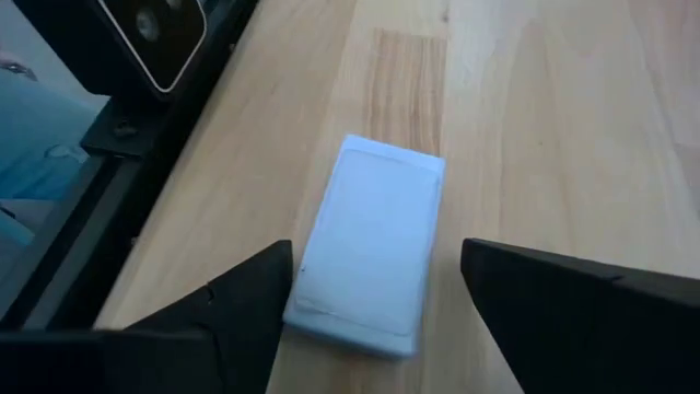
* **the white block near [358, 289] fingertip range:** 2.0 cm
